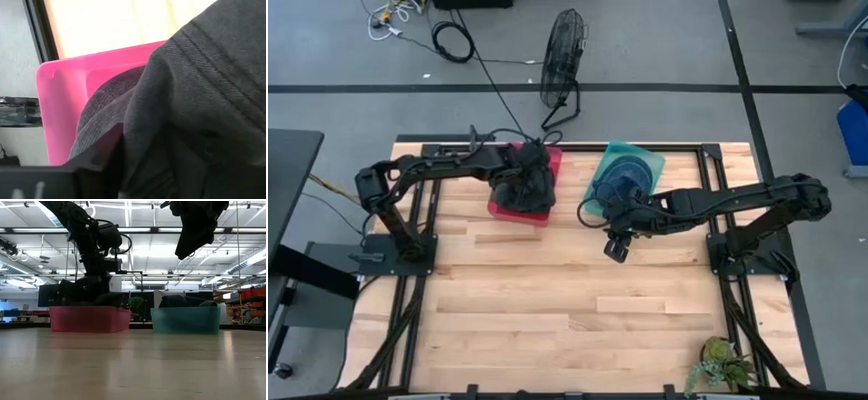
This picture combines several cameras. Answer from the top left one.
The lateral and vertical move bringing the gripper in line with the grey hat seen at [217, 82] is 3 centimeters right and 4 centimeters up.
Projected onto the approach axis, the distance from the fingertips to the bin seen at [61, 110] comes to 10 centimeters.
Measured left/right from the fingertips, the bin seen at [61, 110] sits 9 centimeters left.
